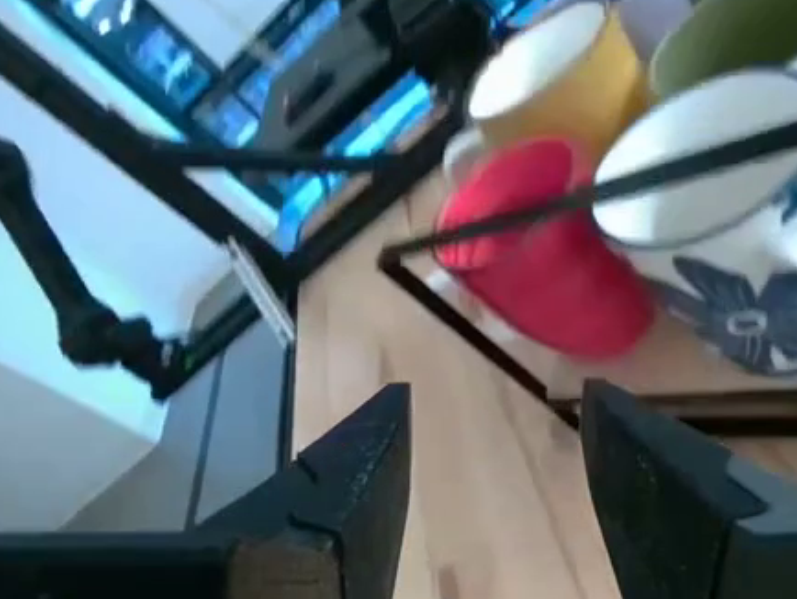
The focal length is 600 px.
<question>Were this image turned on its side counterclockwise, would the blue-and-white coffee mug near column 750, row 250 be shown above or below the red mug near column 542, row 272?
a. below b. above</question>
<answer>b</answer>
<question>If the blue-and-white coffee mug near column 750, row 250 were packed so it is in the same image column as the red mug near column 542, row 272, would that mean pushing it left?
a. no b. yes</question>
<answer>b</answer>
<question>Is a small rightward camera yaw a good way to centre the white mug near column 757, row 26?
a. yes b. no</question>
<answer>a</answer>
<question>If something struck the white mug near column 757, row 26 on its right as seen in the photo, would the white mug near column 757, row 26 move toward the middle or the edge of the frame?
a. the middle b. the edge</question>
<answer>a</answer>
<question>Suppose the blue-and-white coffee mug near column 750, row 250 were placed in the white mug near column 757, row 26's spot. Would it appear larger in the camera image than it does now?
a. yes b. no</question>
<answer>b</answer>
